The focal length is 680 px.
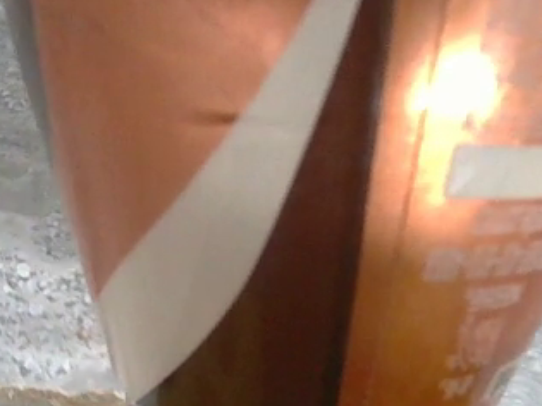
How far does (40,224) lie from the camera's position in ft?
0.527

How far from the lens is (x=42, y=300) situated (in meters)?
0.160

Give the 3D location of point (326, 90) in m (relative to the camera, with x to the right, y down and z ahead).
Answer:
(0.003, -0.007, 0.041)

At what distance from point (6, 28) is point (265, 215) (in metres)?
0.138

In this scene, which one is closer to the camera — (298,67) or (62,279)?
(298,67)

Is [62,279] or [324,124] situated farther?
[62,279]

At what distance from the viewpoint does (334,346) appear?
4.8cm

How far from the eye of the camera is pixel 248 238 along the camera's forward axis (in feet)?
0.148

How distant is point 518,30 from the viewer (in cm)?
4.2

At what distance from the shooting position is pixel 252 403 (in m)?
0.050

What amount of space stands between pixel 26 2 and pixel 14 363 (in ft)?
0.426

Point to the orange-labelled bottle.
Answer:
[295, 207]

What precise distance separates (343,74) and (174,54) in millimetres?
10

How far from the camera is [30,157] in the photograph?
0.528 feet

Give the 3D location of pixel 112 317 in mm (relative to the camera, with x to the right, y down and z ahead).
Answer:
(-13, 9, 54)

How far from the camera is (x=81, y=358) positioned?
0.161m
